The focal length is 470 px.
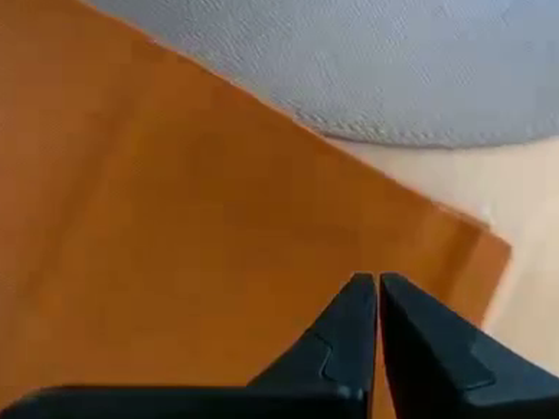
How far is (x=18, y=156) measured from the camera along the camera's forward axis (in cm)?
11.7

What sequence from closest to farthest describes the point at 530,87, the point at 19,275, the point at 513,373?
the point at 513,373
the point at 19,275
the point at 530,87

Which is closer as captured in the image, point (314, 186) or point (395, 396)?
point (395, 396)

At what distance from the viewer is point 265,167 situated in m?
0.125

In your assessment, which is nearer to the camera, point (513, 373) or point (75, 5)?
point (513, 373)

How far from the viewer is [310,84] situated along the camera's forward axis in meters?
0.133

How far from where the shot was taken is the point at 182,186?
0.122 m

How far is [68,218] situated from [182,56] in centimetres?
5.0

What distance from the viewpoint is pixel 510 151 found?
14.4 cm

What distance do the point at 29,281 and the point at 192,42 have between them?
0.073 metres

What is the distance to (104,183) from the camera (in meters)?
0.120

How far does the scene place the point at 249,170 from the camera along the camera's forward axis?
125 mm

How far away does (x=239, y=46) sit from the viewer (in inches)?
5.11

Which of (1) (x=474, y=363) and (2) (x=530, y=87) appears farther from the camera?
(2) (x=530, y=87)

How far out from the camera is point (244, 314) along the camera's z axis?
12.3cm

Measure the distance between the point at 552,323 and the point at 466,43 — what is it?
9.5 centimetres

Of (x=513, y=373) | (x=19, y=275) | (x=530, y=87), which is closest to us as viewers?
(x=513, y=373)

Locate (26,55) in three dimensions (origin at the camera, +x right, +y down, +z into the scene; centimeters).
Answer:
(-6.1, -3.7, 11.8)

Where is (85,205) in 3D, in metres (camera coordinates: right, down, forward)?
(-0.047, -0.001, 0.119)

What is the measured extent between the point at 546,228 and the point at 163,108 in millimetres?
124

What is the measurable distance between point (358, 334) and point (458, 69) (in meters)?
0.103

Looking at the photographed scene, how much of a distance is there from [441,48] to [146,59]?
86mm

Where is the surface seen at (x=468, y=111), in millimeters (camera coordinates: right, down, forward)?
(59, -31, 141)
